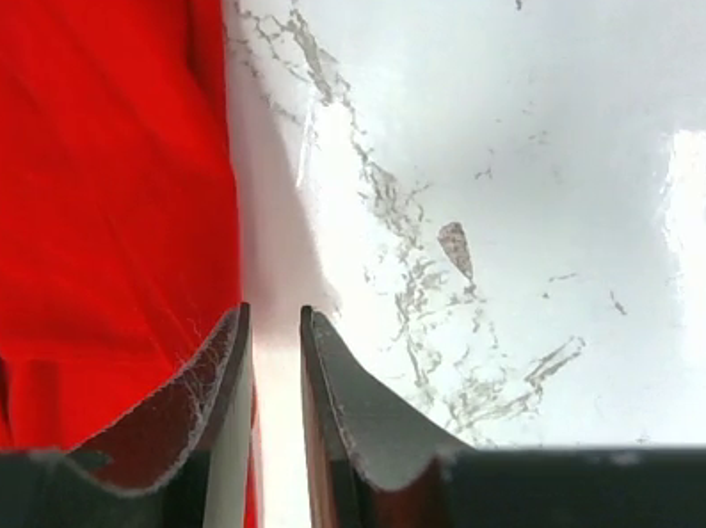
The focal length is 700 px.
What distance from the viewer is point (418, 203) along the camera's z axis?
0.183 metres

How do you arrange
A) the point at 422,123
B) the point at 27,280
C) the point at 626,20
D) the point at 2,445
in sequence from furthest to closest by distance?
the point at 2,445, the point at 27,280, the point at 422,123, the point at 626,20

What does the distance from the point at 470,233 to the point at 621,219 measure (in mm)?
35

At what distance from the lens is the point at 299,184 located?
191mm

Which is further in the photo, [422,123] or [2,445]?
[2,445]

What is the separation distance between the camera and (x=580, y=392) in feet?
0.616

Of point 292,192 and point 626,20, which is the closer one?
point 626,20

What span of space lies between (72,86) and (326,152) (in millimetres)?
70

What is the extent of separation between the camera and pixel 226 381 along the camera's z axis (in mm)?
102

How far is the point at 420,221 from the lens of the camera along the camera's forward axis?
185mm

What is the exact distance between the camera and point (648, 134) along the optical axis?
0.162 m

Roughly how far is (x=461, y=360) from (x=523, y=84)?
0.246 ft

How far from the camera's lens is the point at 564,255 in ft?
0.581

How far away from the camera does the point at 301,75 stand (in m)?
0.180

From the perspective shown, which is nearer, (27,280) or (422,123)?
(422,123)

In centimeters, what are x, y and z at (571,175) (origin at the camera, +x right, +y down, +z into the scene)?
(5.2, -2.1, 17.0)

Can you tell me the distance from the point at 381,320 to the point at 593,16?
94 millimetres

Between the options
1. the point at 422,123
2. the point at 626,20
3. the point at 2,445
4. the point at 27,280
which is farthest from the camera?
the point at 2,445

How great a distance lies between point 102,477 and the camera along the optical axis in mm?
67

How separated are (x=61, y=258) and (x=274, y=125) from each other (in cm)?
7.8

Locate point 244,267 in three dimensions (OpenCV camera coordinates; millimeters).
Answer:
(-32, 1, 205)

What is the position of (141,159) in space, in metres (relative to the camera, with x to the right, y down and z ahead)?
(-0.057, -0.028, 0.180)

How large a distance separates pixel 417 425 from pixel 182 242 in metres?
0.117
